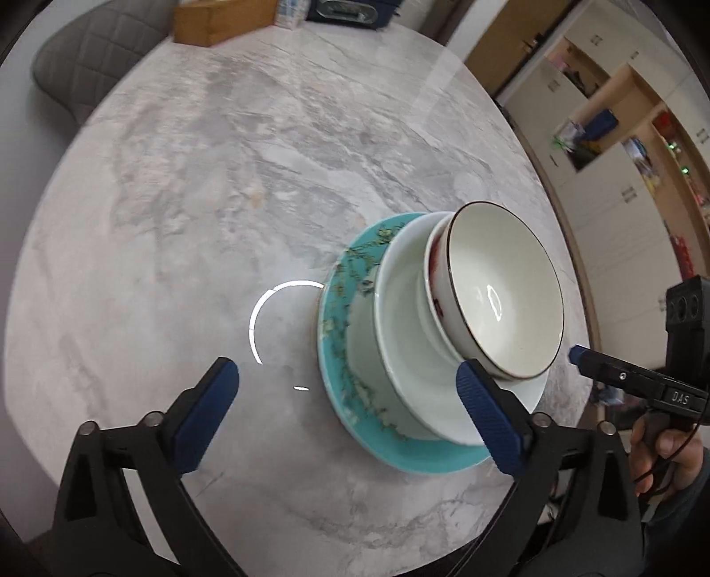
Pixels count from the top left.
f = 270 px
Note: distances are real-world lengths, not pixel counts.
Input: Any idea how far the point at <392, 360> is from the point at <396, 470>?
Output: ~107 mm.
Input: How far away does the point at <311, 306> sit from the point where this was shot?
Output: ~196 mm.
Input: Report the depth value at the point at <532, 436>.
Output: ~61 mm.
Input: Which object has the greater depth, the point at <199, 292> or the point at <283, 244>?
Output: The point at <283, 244>.
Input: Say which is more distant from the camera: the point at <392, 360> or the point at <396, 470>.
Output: The point at <396, 470>.
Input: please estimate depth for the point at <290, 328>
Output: ~184 mm.
